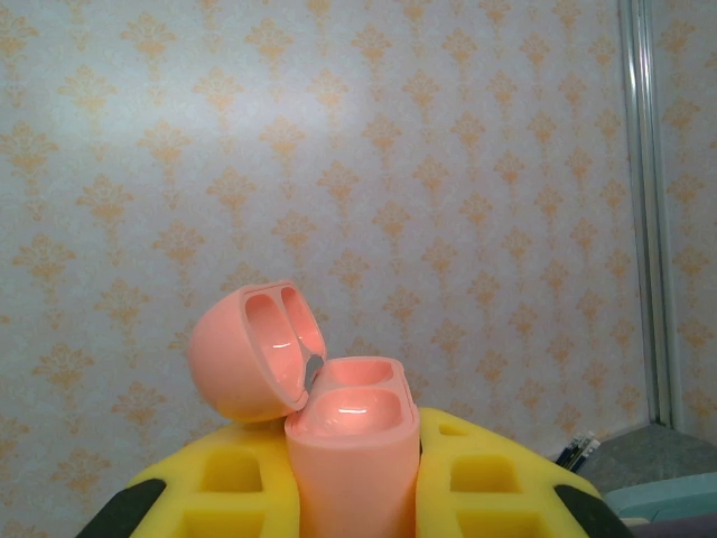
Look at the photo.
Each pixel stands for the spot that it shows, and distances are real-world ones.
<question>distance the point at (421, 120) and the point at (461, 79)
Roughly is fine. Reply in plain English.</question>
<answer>The straight-line distance between the point at (421, 120) and the point at (461, 79) is 96 mm.</answer>
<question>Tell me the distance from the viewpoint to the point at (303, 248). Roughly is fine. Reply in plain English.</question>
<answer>The distance between the camera and the point at (303, 248) comes out to 589 mm.</answer>
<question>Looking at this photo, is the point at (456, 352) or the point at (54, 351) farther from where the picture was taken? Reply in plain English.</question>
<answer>Out of the point at (456, 352) and the point at (54, 351), the one further from the camera is the point at (456, 352).</answer>
